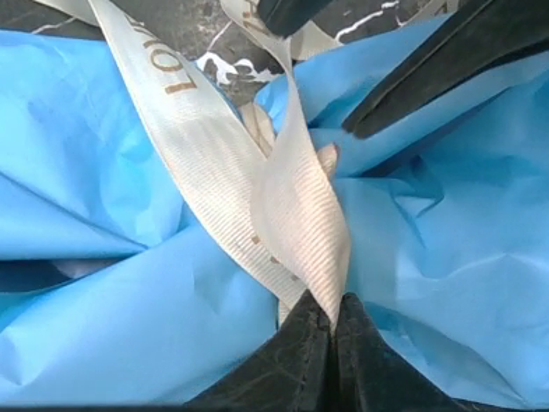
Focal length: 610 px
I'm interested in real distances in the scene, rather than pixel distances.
Straight-line distance, the spot at 249,120 to the spot at 430,232: 6 cm.
The z-distance from the camera to the spot at 179,307 is 15 cm.
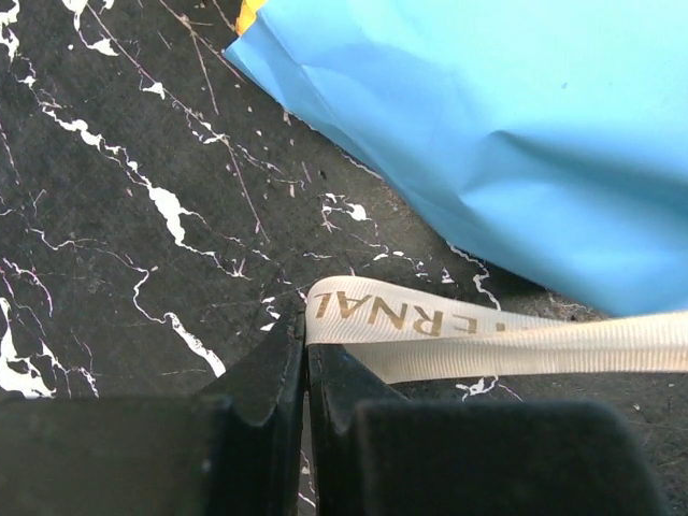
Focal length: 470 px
Straight-line distance, the spot at 330,355 to the spot at 154,169: 14 cm.
The z-distance from the camera to the spot at 154,169 is 20 cm.
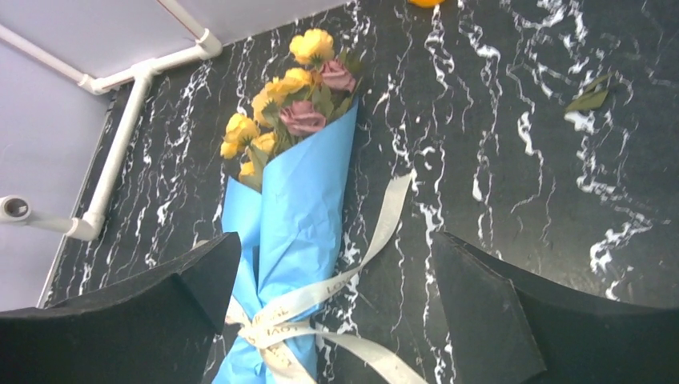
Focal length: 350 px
Straight-line distance, the spot at 243,68 to the spot at 336,66: 27 cm.
The z-distance from the camera to the spot at 341,62 is 44 cm.
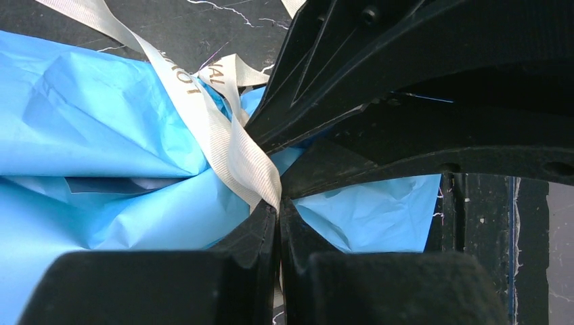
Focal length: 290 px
Straight-line distance, the spot at 346,166 to the spot at 440,44: 7 cm.
The z-distance from the camera to the spot at 283,82 is 13 cm.
